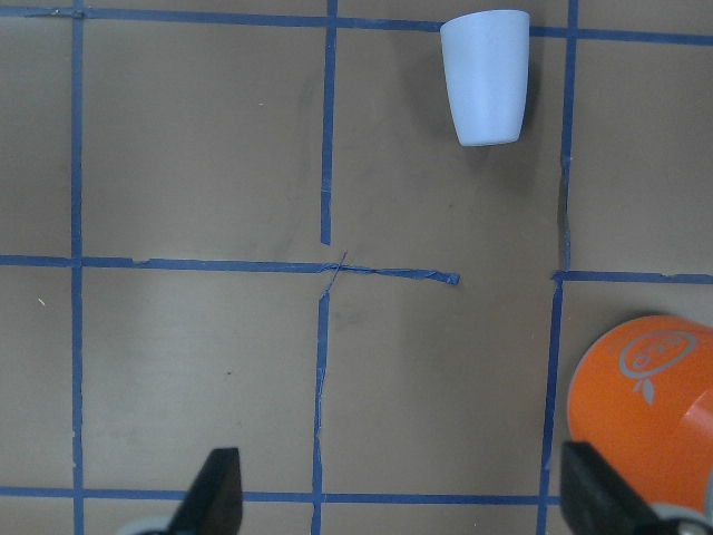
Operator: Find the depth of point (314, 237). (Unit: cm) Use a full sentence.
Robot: Seen from the camera, point (314, 237) lies at a depth of 51.3 centimetres.
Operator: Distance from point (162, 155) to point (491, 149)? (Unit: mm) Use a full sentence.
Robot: As the crow flies, point (491, 149) to point (162, 155) is 323 millimetres.
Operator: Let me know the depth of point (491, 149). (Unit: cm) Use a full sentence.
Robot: The z-distance from the camera to point (491, 149) is 51.4 centimetres.
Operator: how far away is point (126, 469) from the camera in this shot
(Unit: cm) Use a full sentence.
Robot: From the lens, point (126, 469) is about 52.5 centimetres away.
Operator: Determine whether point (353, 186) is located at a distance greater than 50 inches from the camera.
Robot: nope
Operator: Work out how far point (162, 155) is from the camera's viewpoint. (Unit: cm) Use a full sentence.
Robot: The estimated depth of point (162, 155) from the camera is 50.2 centimetres.
